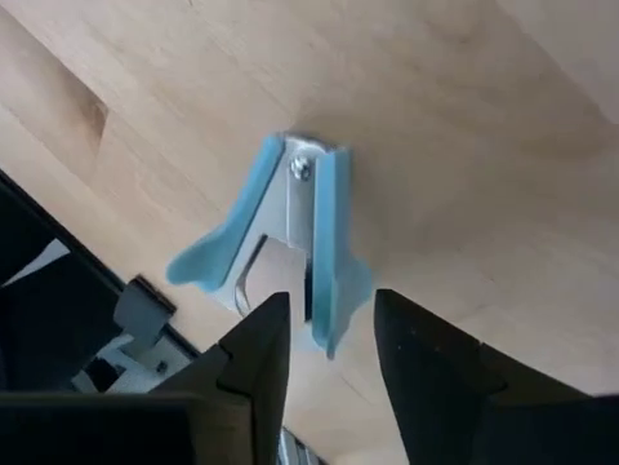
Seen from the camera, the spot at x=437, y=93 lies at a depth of 3.4 inches.
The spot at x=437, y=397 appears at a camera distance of 2.8 inches.
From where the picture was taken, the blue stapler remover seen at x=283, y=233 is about 4.0 inches away.
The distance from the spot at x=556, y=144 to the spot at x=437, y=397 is 2.1 inches.
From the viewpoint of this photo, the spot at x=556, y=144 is 3.2 inches away.
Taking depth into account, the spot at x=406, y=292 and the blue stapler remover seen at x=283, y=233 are 1.7 inches apart.
